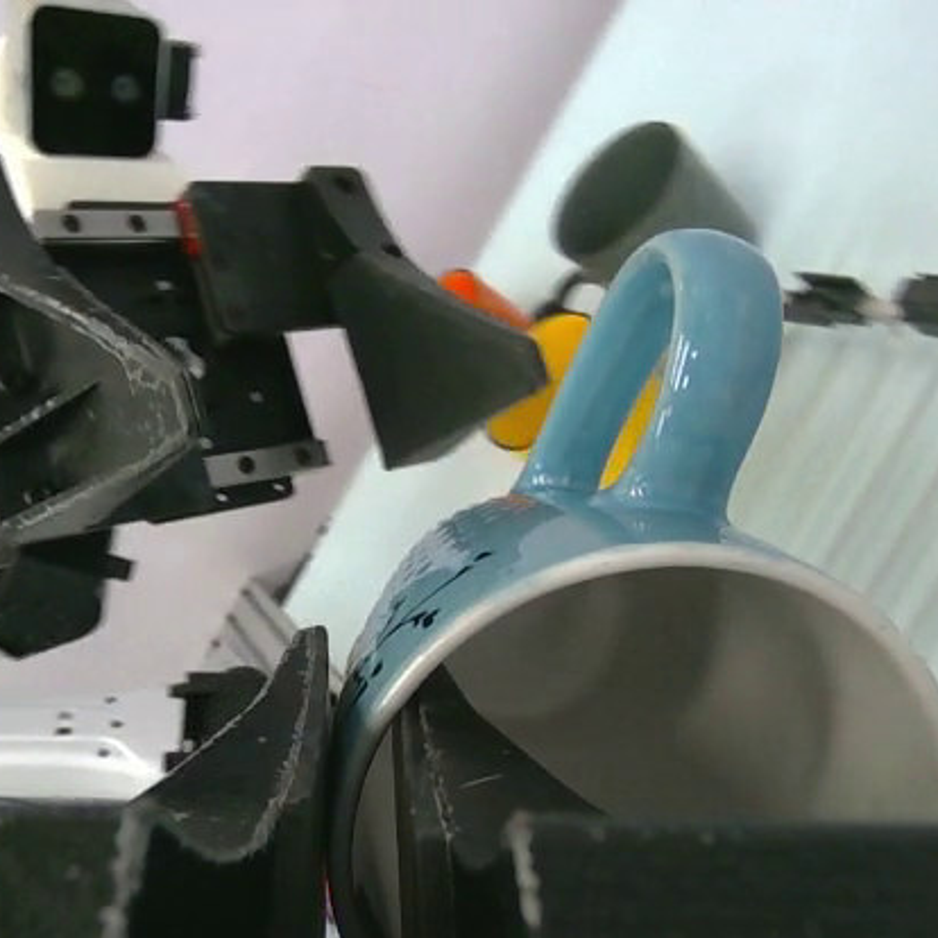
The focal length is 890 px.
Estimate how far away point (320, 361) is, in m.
0.81
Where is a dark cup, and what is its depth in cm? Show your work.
Location: (599, 220)
Edges: (555, 222), (716, 177)
Apparent size = √((716 - 555)² + (222 - 177)²) = 167 px
Real size ≈ 9.5 cm
Distance = focal length · real size / apparent size = 890 · 9.5 / 167 = 50.6 cm
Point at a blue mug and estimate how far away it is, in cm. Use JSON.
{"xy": [669, 662], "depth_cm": 17.5}
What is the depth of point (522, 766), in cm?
8.9
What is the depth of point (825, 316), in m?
0.38
